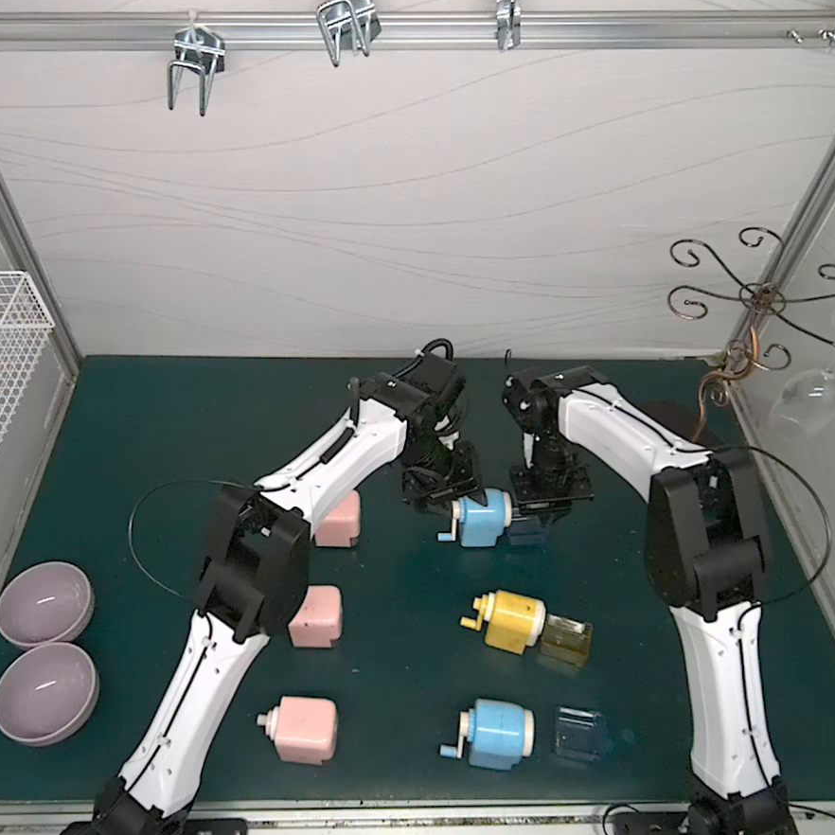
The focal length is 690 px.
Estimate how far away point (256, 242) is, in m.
1.09
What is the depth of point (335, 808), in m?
0.79
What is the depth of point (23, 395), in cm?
75.7
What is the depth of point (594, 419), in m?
0.72
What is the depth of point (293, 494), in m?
0.63
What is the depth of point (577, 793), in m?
0.80
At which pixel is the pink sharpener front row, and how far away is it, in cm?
(304, 729), 77.2 cm
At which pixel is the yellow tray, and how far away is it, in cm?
(566, 643), 90.7 cm
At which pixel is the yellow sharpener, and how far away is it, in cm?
(512, 621), 85.1 cm
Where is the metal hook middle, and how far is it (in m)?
(343, 22), 0.787 m
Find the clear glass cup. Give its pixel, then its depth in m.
(808, 401), 0.886 m
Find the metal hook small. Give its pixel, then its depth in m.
(507, 26), 0.801 m
